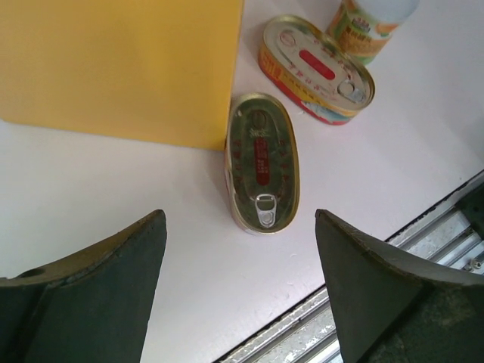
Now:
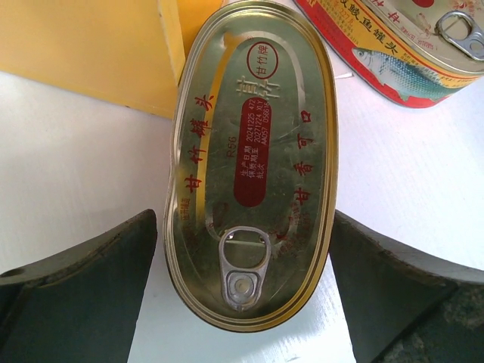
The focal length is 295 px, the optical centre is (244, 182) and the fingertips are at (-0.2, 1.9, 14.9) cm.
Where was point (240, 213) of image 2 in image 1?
[260, 188]
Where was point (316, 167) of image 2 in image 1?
[289, 164]
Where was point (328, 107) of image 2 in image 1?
[291, 137]
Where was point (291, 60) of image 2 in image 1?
[271, 117]
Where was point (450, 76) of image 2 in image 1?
[346, 112]
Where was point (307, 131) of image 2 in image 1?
[283, 149]
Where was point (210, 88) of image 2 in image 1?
[238, 136]
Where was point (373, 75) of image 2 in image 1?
[313, 113]
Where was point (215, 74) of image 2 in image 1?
[239, 130]
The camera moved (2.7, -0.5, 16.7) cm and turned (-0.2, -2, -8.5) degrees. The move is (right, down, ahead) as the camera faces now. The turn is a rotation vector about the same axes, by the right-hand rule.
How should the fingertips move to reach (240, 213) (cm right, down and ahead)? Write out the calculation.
Match in image 1: (260, 188)
Lens distortion: small
Without the rotation = (260, 188) rotated by (0.2, 2, 8.5) degrees = (269, 190)
Parallax in x = 269 - 240 = 29 px
Pixels from centre = 269 - 244 = 25 px
Depth = (focal length * move right - pixels from centre * move ahead) / parallax = (295 * 2.7 - 25 * 16.7) / 29 = (796.5 - 417.5) / 29 = 379 / 29 = 13.1 cm
Right of the camera = (x - centre x) * depth / focal length = (240 - 244) * 13.1 / 295 = -0.2 cm
Down from the camera = (y - centre y) * depth / focal length = (213 - 182) * 13.1 / 295 = 1.4 cm
Offset = (right, down, depth) - fingertips = (-0.2, 1.4, 13.1) - (-0.2, 1.9, 14.9) = (0.0, -0.5, -1.8) cm
If I closed now, would that point be between the fingertips? maybe
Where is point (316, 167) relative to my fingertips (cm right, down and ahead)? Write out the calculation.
Match in image 1: (289, 164)
Lens distortion: small
Without the rotation = (289, 164) rotated by (0.2, 2, 8.5) degrees = (302, 171)
Parallax in x = 302 - 316 = -14 px
Pixels from centre = 302 - 244 = 58 px
Depth = (focal length * move right - pixels from centre * move ahead) / parallax = (295 * 2.7 - 58 * 16.7) / (-14) = (796.5 - 968.6) / (-14) = -172.1 / (-14) = 12.3 cm
Right of the camera = (x - centre x) * depth / focal length = (316 - 244) * 12.3 / 295 = 3.0 cm
Down from the camera = (y - centre y) * depth / focal length = (167 - 182) * 12.3 / 295 = -0.6 cm
Offset = (right, down, depth) - fingertips = (3.0, -0.6, 12.3) - (-0.2, 1.9, 14.9) = (3.2, -2.5, -2.6) cm
If I closed now, would that point be between the fingertips? no
